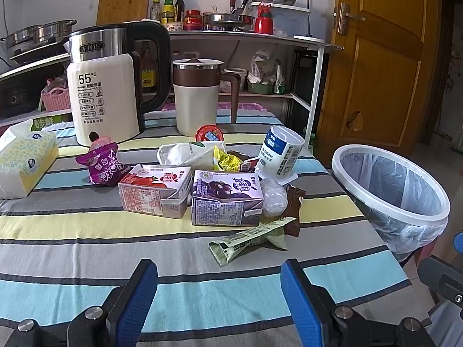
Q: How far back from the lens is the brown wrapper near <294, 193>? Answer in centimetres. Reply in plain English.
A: About 29.4 cm.
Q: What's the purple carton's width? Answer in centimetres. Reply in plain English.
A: Roughly 6.8 cm.
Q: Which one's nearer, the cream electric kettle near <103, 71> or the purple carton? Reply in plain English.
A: The purple carton is nearer the lens.
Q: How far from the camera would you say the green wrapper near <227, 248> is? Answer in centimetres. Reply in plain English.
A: The green wrapper near <227, 248> sits about 22.2 cm away.
